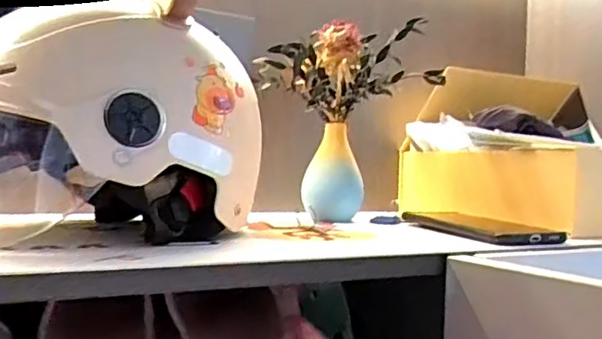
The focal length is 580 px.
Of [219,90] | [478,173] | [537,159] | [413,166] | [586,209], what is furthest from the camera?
[586,209]

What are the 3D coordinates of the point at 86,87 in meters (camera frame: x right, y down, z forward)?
(-0.143, -0.054, 0.384)

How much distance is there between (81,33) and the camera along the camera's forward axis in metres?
0.384

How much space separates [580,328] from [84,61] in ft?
1.192

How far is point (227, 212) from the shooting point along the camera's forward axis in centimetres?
44.3

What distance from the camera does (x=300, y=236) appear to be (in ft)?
1.608

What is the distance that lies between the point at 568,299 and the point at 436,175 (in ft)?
1.253

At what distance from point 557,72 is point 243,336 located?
731 millimetres

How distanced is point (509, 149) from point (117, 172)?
42.4cm

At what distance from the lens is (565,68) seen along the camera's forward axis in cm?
92.7

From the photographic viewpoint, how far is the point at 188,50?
41.9cm

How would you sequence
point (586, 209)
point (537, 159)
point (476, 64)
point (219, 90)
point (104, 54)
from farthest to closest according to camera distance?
point (476, 64), point (586, 209), point (537, 159), point (219, 90), point (104, 54)

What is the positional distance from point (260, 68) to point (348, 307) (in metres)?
0.274

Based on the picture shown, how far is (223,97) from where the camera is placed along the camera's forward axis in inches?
16.98

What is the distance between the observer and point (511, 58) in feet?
3.058

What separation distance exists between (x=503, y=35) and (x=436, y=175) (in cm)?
33.7

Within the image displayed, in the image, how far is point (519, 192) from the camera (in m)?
0.610

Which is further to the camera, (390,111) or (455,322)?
(390,111)

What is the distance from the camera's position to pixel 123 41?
1.298 ft

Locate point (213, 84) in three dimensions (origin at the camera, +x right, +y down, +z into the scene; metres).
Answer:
(-0.065, -0.062, 0.425)

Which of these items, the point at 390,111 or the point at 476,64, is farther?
the point at 476,64

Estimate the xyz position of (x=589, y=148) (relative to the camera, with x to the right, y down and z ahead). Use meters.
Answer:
(0.412, -0.031, 0.826)

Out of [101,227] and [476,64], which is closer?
[101,227]
